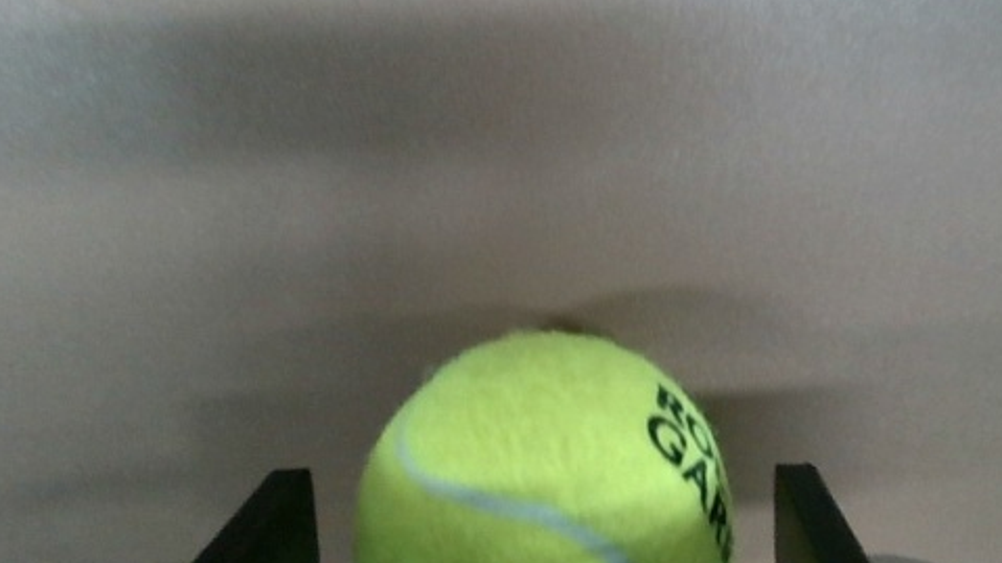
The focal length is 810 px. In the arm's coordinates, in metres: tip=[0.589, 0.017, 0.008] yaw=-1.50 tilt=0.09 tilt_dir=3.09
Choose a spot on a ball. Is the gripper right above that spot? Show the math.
Ball: at (549, 515)
Going straight down, the gripper lands at: (545, 488)
Gap right in the picture ~ 0.004 m
Gap up in the picture ~ 0.024 m (measured parallel to the ground, though from here the point appears below the landing spot)
Picture right, in the arm's axes = (cos(yaw), sin(yaw)) = (cos(-1.50), sin(-1.50)) = (0.071, -0.997)
Picture up, in the arm's axes = (-sin(yaw), cos(yaw)) = (0.997, 0.071)
Move = gap right * picture right + gap up * picture up = 0.004 * (0.071, -0.997) + 0.024 * (0.997, 0.071) = (0.024, -0.002) m
Goal = tip + move = (0.589, 0.017) + (0.024, -0.002) = (0.613, 0.015) m
Length of the move = sqrt(0.024**2 + (-0.002)**2) = 0.024 m
Lined up (within 0.02 m)? 0.024 >= 0.02, so no
